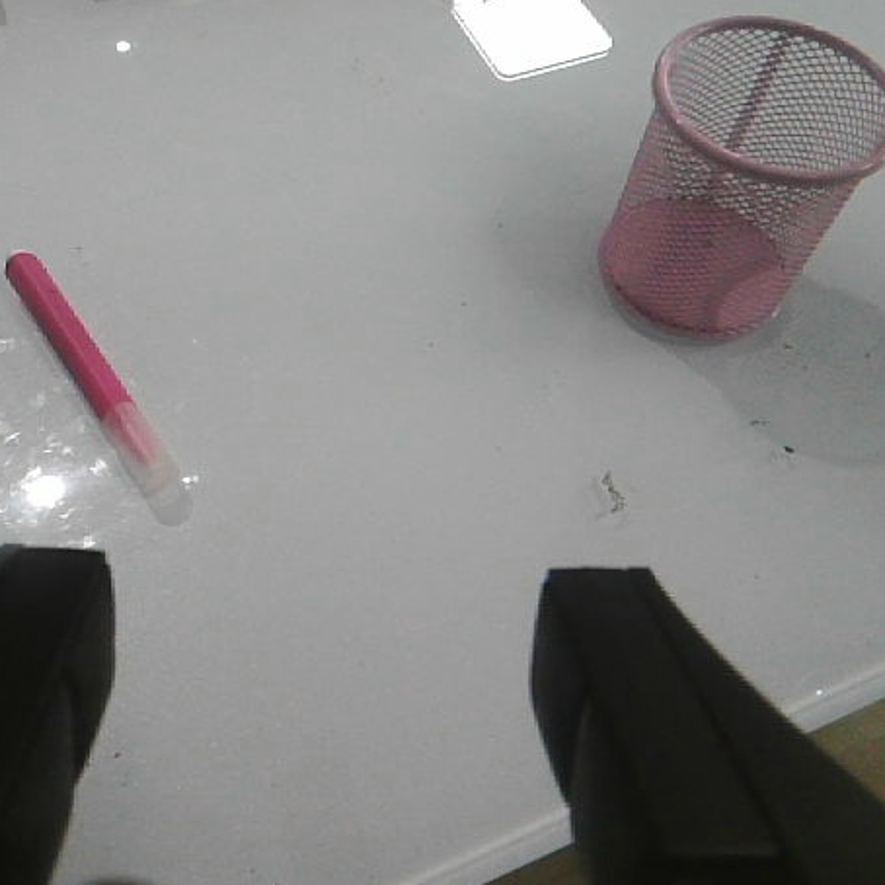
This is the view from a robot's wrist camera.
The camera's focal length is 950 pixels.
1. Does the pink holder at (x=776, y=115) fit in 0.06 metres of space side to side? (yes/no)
no
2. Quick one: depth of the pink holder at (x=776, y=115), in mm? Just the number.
389
